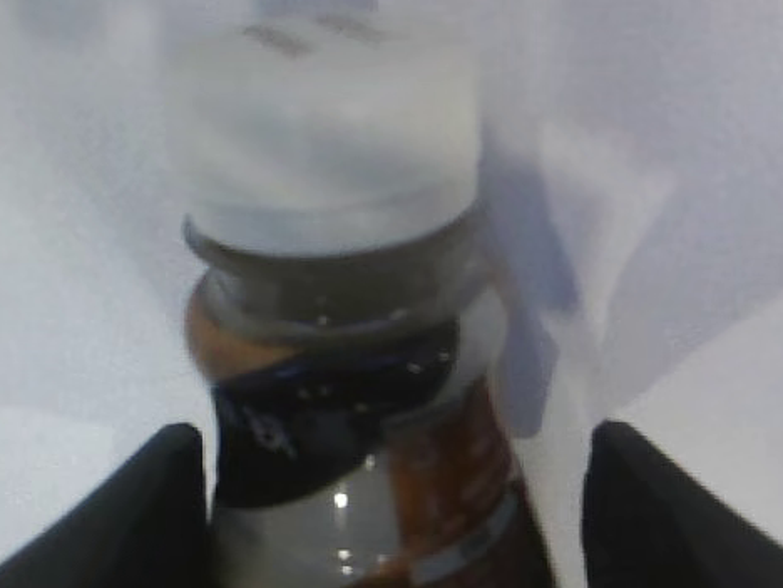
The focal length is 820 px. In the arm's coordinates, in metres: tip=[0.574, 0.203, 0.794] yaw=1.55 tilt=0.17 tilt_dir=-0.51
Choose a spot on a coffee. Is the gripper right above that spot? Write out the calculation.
Coffee: pixel (348, 478)
Going straight down, the gripper lands at: (396, 483)
Error right in the image ≈ -0.004 m
Error up in the image ≈ 0.025 m
Image right, in the arm's axes = (cos(yaw), sin(yaw)) = (cos(1.55), sin(1.55)) = (0.021, 1.000)
Image up, in the arm's axes = (-sin(yaw), cos(yaw)) = (-1.000, 0.021)
Move = error right × image right + error up × image up = -0.004 × (0.021, 1.000) + 0.025 × (-1.000, 0.021) = (-0.025, -0.003) m
New position = tip + move = (0.574, 0.203) + (-0.025, -0.003) = (0.549, 0.200) m
Length of the move = √((-0.025)² + (-0.003)²) = 0.025 m
Lined up (within 0.02 m)? 0.025 ≥ 0.02, so no
